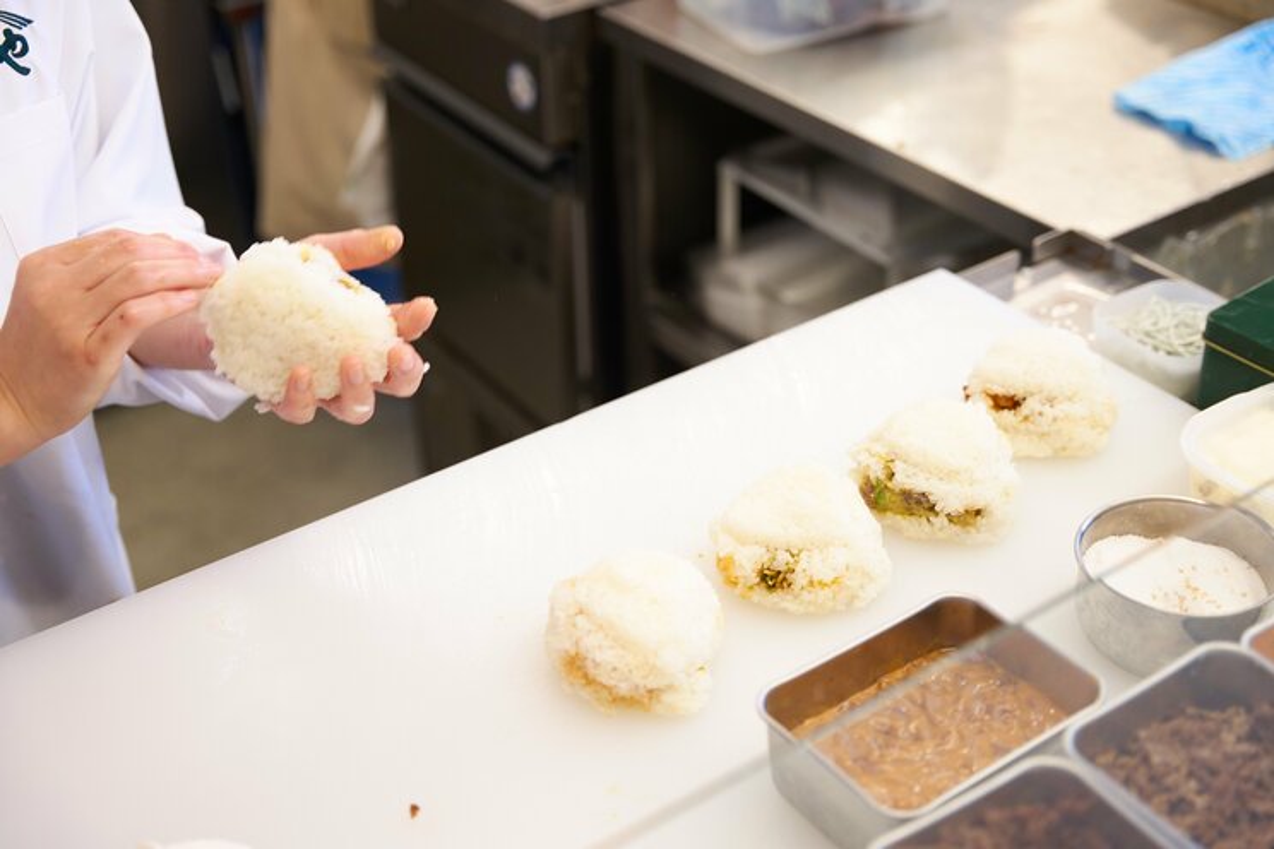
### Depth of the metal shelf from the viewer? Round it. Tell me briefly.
Roughly 2.0 m.

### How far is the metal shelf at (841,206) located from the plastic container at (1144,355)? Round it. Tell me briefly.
Just about 0.6 m.

